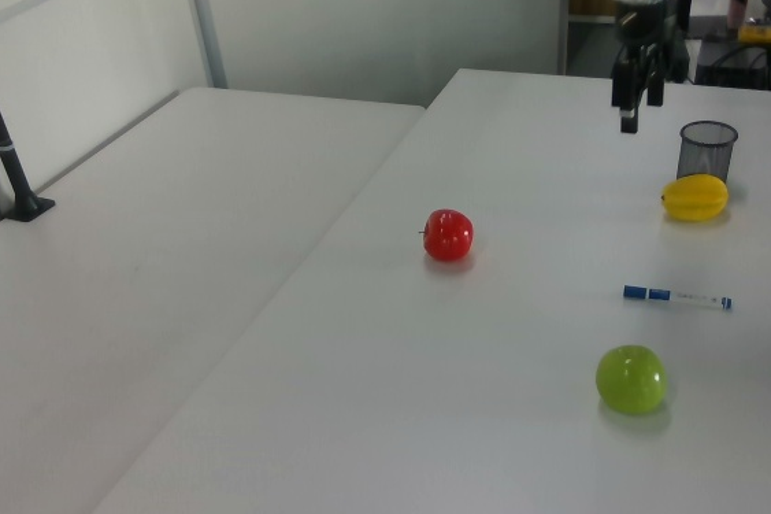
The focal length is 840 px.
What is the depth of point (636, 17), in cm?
103.0
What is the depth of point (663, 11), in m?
1.014
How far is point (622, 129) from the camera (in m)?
1.096
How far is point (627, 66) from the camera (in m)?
1.032
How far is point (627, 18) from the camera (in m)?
1.028
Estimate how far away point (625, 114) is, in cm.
108.1
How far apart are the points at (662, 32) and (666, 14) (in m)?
0.021
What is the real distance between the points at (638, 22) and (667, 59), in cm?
12.9
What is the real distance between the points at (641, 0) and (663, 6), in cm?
4.0
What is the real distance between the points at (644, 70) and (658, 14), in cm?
7.4
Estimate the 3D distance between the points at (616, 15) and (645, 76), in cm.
8.4
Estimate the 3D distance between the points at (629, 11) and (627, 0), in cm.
1.8
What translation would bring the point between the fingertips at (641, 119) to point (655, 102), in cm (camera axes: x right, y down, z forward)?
2.5, -2.9, 2.3
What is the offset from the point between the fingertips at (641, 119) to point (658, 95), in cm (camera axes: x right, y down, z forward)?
2.7, -3.7, 1.5
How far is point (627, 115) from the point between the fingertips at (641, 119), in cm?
5.8
